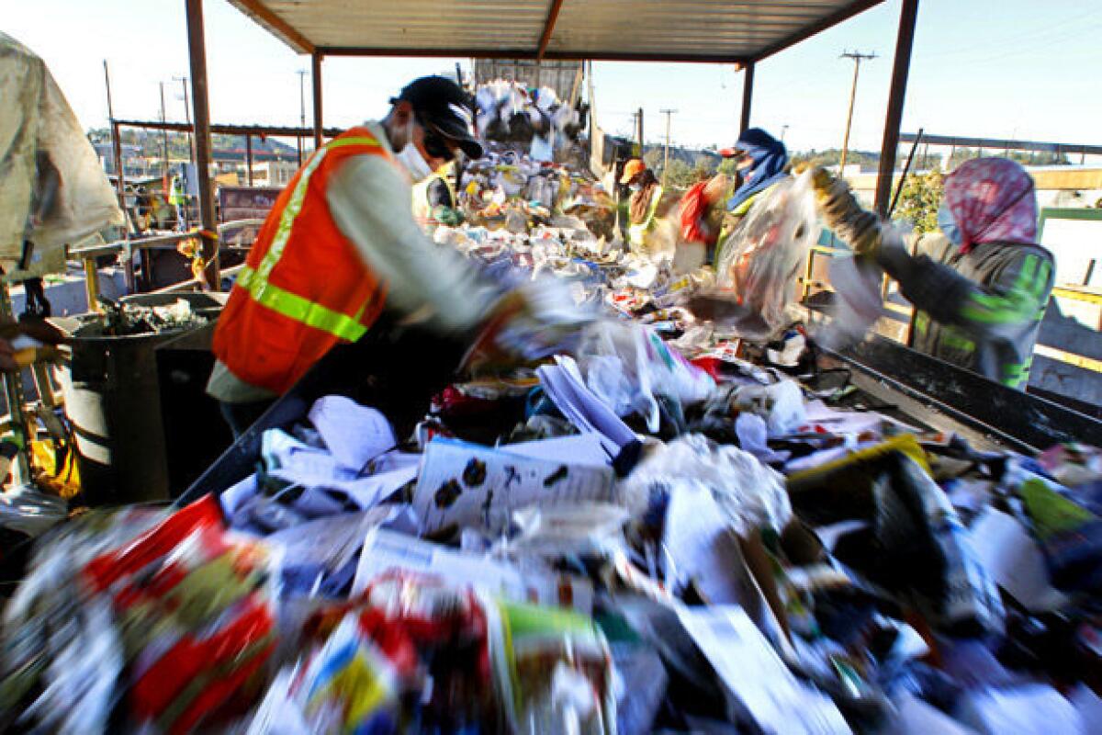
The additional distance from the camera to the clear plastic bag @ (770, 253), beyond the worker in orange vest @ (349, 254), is 0.4 m.
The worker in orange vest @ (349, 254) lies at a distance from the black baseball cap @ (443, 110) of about 0.5 m.
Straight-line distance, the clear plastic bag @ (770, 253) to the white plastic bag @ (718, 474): 1.3 m.
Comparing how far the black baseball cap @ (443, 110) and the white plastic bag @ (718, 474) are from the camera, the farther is the black baseball cap.
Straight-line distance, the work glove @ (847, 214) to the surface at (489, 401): 1.3 m.
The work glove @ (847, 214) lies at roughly 2.2 m from the camera.
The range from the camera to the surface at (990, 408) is 1.7 m.
